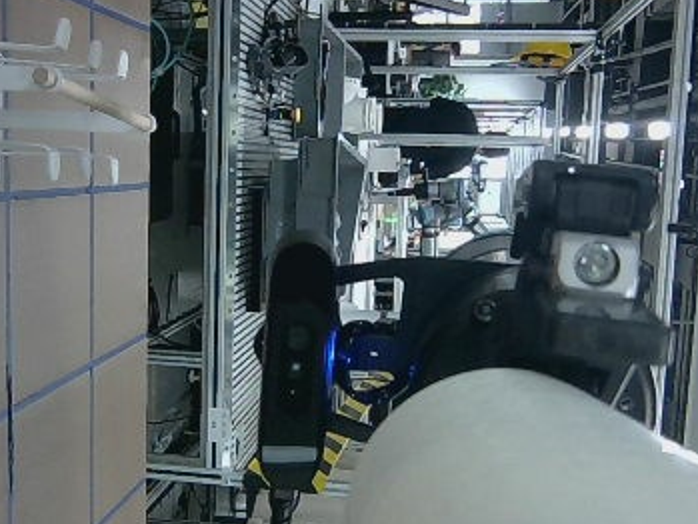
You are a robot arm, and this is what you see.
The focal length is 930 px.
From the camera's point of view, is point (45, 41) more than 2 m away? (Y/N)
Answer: N
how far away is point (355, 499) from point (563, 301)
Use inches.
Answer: 2.3 in
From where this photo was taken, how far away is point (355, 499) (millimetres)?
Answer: 171 mm
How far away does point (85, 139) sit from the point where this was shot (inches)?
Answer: 47.1 in
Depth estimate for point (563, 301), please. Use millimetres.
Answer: 190 mm
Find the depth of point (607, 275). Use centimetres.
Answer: 19.0 cm
